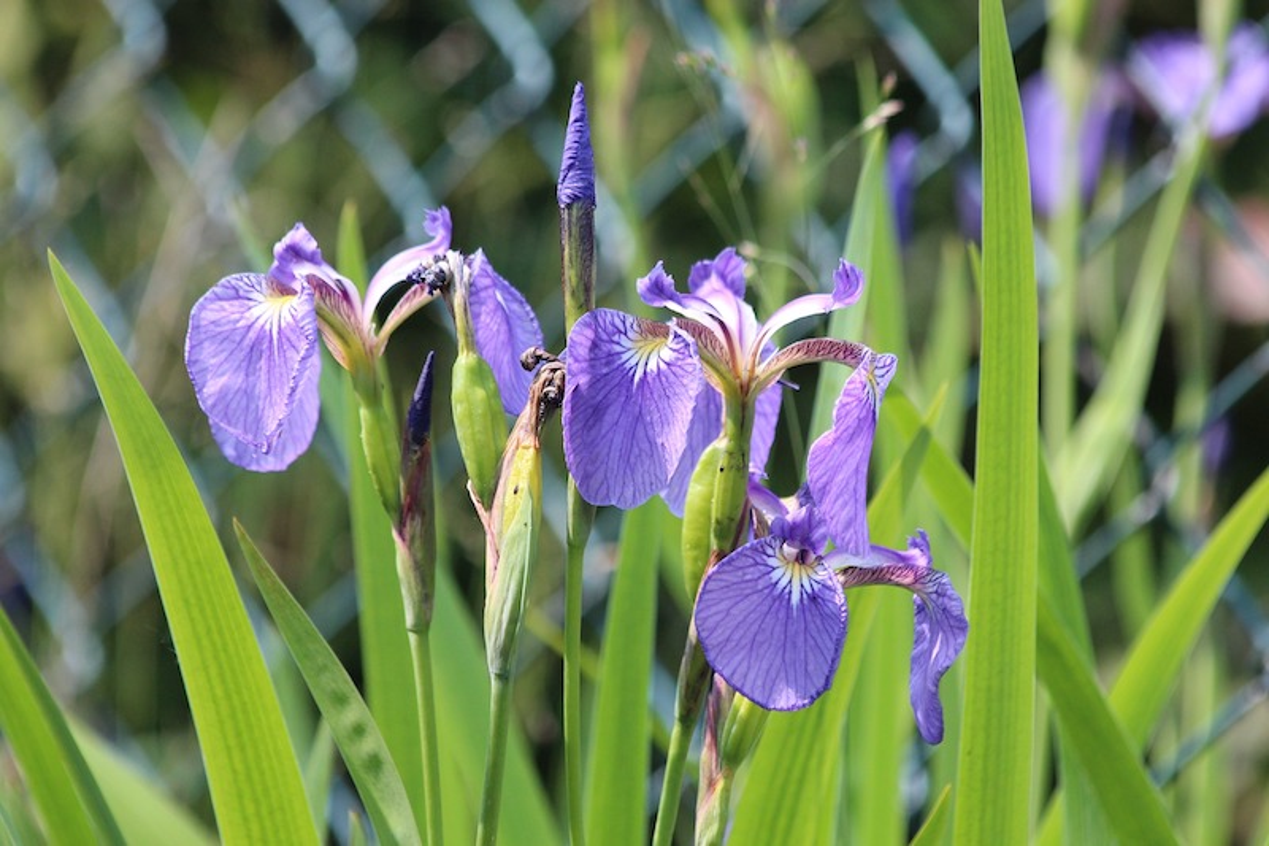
> Need depth of the green seed pod at <513, 540> from the camera.
483 mm
> For my depth test, please say which of the long sword-shaped leaf at <625, 688> and the thin stalk at <427, 732> is the farther object.
the long sword-shaped leaf
> Work out how far the thin stalk at <427, 732> is from the green seed pod at <513, 540>.
50 mm
